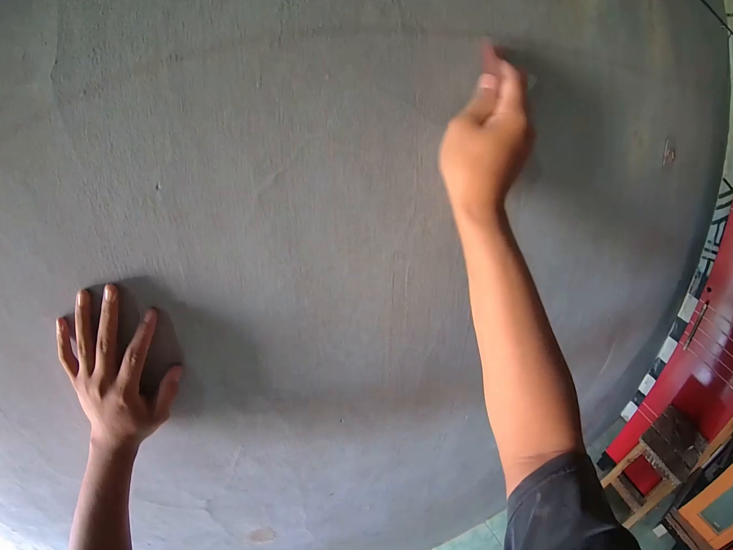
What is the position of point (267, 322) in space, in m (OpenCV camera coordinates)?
(-0.093, 0.044, 0.304)

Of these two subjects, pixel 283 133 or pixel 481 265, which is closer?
pixel 283 133

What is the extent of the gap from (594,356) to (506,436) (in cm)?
65.2

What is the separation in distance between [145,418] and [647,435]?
140.3cm

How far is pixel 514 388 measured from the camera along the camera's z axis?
25.8cm

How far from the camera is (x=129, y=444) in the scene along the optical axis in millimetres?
247

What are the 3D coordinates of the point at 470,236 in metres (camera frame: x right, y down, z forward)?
(0.085, -0.032, 0.266)

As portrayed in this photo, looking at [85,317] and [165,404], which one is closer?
[85,317]

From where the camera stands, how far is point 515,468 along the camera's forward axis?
0.831 feet

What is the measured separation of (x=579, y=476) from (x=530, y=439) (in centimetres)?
5.9

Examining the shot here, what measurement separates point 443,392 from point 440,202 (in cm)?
29.2

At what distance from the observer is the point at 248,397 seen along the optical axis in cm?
33.6

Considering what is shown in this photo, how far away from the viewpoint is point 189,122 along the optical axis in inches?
7.86

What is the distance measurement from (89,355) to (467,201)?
1.162 feet

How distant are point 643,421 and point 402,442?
1415 mm

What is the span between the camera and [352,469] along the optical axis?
484 mm

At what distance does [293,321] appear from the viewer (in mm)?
314

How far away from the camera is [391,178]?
11.26 inches

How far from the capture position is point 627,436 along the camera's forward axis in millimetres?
1108

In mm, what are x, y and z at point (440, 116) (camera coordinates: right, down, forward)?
(66, -142, 273)
